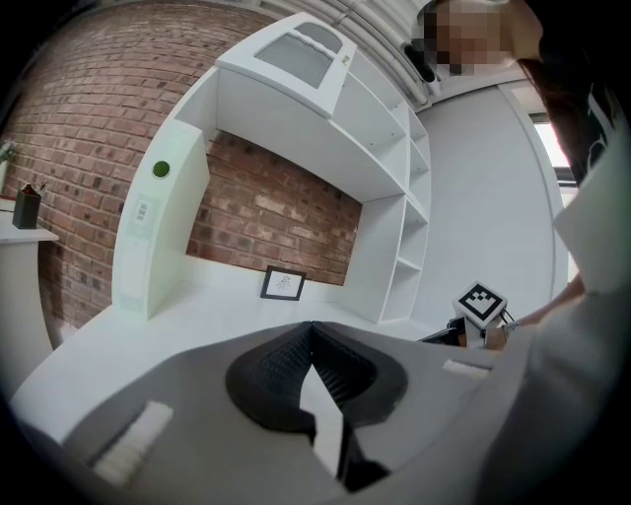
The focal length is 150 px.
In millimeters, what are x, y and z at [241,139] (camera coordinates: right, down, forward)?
(-282, -433, 469)

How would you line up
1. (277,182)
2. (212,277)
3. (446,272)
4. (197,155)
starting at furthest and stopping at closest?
1. (446,272)
2. (277,182)
3. (212,277)
4. (197,155)

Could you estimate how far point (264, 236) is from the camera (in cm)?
56.4

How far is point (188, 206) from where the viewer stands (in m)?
0.271

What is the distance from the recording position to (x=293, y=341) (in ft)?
0.263

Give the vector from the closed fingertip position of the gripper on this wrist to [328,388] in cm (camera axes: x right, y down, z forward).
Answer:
(0.3, 4.3, -2.8)

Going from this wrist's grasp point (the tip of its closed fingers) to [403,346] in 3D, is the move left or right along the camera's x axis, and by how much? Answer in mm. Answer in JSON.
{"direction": "right", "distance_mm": 38}

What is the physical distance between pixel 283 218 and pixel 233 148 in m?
0.343

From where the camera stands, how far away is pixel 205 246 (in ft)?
1.496

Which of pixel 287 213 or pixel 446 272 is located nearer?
pixel 287 213

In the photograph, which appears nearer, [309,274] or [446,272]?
[309,274]

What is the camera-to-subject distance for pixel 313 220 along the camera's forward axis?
0.670 meters

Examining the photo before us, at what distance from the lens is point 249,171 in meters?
0.507

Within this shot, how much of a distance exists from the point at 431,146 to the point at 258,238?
5.116ft

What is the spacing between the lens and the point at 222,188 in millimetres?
465

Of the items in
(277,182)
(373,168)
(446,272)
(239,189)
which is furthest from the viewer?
(446,272)

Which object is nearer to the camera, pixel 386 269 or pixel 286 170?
pixel 386 269

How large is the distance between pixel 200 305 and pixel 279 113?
0.514 m

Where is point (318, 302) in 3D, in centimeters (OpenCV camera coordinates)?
(2.4, 22.1, 60.9)

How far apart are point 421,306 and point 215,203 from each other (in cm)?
125.3

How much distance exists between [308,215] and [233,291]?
0.432 metres

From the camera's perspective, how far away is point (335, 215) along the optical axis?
736 mm

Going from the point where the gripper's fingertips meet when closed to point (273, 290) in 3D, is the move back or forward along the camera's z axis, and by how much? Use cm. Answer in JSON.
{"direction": "forward", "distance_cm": 38.0}

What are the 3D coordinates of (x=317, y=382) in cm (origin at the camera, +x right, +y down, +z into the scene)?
(0.7, 19.7, 17.8)

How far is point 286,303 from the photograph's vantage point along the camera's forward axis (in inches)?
19.36

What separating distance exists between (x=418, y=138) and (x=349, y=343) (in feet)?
4.241

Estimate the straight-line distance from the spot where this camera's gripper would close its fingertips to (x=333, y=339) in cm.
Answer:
3.0
